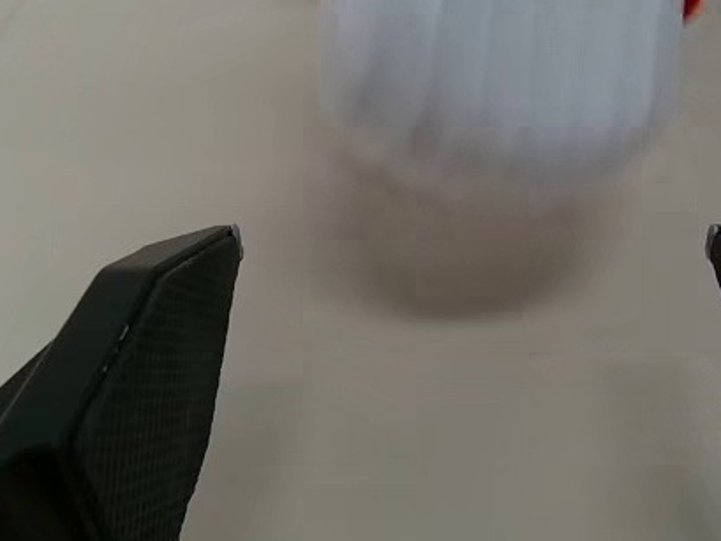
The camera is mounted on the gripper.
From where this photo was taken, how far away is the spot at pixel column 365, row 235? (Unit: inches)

approx. 6 inches

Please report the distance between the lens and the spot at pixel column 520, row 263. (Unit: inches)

approx. 6 inches

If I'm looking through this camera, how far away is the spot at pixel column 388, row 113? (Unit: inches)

approx. 4 inches

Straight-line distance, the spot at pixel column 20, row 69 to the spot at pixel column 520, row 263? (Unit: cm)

approx. 17 centimetres

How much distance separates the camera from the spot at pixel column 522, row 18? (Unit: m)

approx. 0.10 metres

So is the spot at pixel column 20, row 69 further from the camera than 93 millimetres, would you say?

yes

